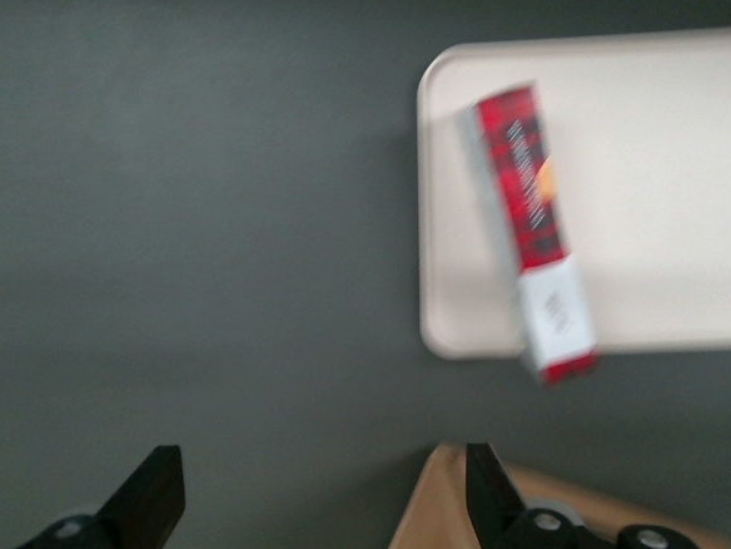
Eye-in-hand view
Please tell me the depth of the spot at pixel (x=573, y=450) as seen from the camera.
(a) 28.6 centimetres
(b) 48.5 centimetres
(b)
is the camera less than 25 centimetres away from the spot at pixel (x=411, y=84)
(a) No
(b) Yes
(a)
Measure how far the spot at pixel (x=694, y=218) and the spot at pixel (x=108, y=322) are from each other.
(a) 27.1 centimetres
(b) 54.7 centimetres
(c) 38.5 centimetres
(b)
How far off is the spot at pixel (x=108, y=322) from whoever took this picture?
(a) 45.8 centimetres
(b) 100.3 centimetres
(a)
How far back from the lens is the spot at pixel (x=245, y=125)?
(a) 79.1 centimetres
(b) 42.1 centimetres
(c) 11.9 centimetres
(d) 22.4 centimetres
(b)
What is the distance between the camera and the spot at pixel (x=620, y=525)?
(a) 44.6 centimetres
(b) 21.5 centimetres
(a)
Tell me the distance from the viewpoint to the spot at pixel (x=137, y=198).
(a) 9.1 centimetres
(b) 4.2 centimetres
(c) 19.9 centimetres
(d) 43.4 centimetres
(d)
